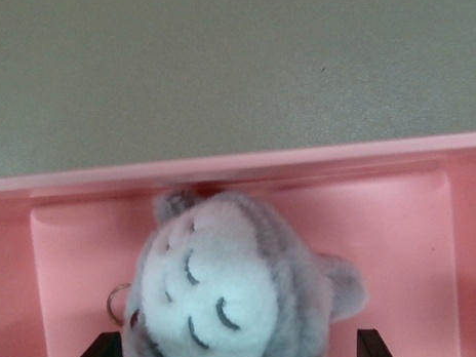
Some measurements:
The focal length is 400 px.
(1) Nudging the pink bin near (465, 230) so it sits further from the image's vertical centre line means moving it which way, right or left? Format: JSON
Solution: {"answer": "right"}
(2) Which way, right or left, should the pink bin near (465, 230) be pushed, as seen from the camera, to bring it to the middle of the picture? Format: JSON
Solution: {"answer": "left"}
